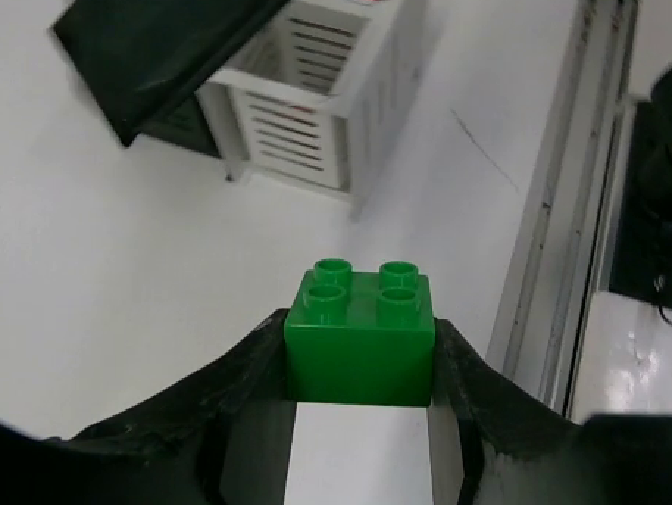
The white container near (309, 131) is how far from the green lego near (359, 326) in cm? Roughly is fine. 30 cm.
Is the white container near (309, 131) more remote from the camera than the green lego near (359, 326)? Yes.
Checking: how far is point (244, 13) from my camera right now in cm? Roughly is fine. 11 cm.
